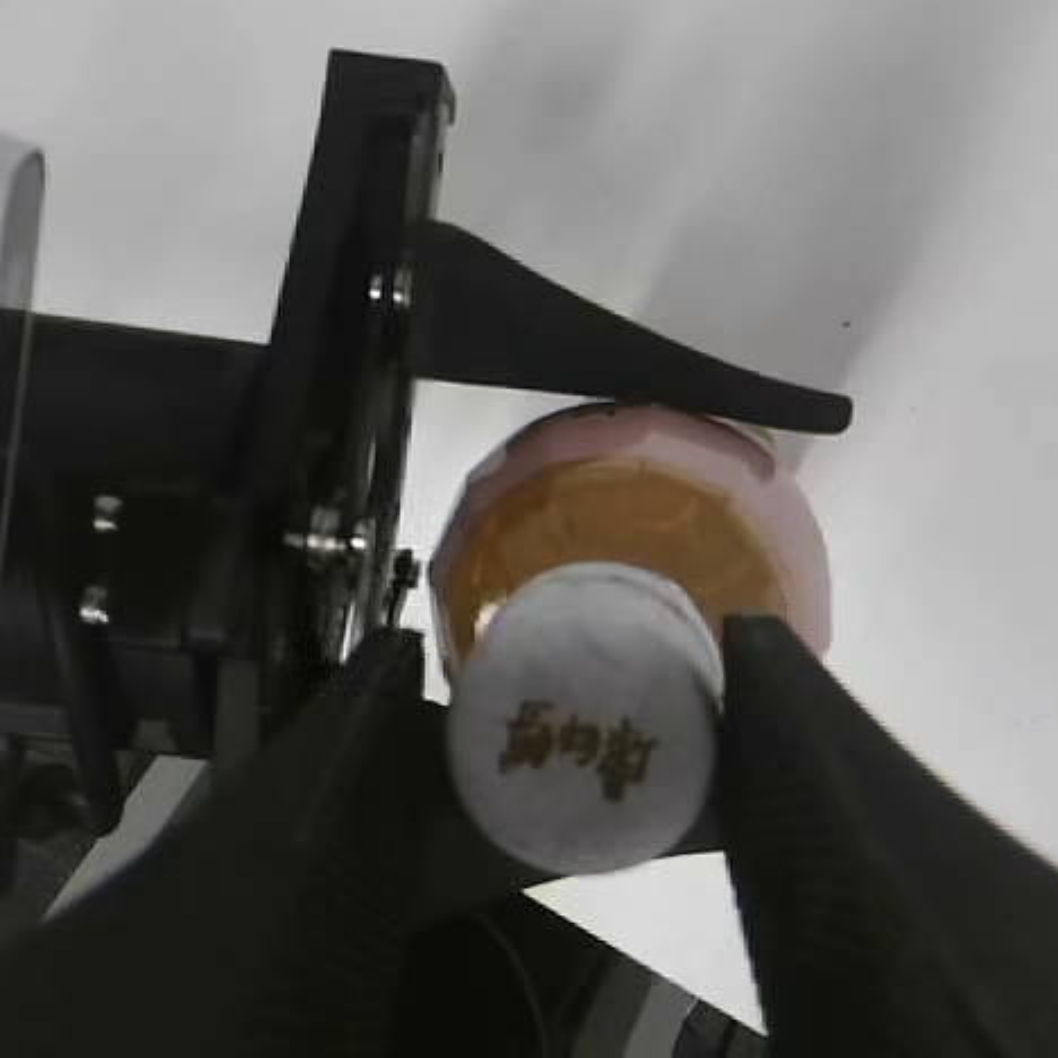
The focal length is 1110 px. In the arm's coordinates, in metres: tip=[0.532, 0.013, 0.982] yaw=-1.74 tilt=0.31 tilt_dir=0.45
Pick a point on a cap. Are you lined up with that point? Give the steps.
Cap: at (584, 744)
Going straight down, the gripper lands at: (573, 707)
Gap right in the image ≈ 0.003 m
Gap up in the image ≈ 0.001 m
Image right, in the arm's axes = (cos(yaw), sin(yaw)) = (cos(-1.74), sin(-1.74)) = (-0.168, -0.986)
Image up, in the arm's axes = (-sin(yaw), cos(yaw)) = (0.986, -0.168)
Move = gap right * image right + gap up * image up = 0.003 * (-0.168, -0.986) + 0.001 * (0.986, -0.168) = (0.000, -0.003) m
Target = tip + move = (0.532, 0.013) + (0.000, -0.003) = (0.532, 0.010) m
Length of the move = sqrt(0.000^2 + (-0.003)^2) = 0.003 m
Lined up (within 0.02 m)? 0.003 < 0.02, so yes
